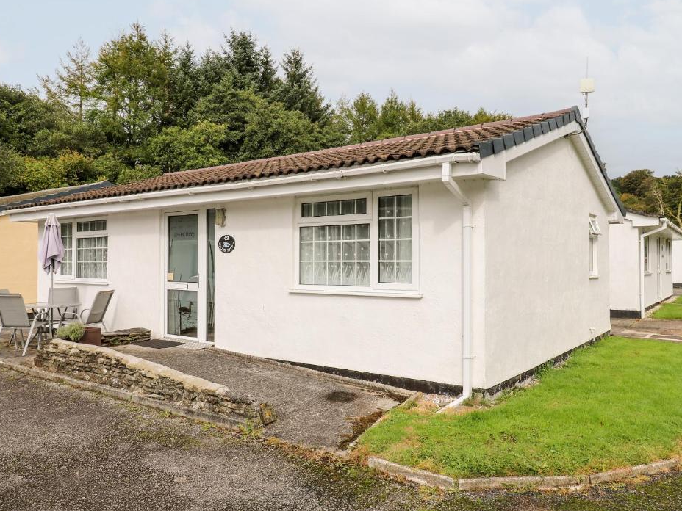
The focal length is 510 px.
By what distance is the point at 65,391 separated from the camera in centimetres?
652

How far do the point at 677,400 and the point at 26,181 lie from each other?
27.3m

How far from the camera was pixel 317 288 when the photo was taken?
7272mm

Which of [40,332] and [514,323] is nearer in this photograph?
[514,323]

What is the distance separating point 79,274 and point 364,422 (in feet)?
28.3

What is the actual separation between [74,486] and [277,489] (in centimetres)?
158

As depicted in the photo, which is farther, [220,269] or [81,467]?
[220,269]

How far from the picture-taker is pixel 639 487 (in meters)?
3.91

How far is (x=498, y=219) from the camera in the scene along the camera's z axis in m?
6.29

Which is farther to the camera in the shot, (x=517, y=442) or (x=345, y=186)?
(x=345, y=186)

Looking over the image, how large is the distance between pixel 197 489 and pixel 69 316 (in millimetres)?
8001

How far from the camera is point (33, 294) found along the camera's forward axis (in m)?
14.6

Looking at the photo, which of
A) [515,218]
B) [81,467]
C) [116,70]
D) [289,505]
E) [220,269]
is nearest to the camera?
[289,505]

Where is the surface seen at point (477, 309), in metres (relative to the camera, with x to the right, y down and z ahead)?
(1.61, 0.64, 5.93)

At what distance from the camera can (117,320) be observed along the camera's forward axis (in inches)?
398

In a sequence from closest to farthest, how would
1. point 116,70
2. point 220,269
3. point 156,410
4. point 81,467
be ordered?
1. point 81,467
2. point 156,410
3. point 220,269
4. point 116,70

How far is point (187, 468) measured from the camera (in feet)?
13.8

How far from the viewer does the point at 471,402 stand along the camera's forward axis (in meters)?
5.76

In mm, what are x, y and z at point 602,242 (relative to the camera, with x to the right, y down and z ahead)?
(5581, -273, 10785)

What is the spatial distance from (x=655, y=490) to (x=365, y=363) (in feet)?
11.8

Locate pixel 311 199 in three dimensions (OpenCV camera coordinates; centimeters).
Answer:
(-42, -82, 737)

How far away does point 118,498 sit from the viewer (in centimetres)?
367

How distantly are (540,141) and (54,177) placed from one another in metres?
24.8
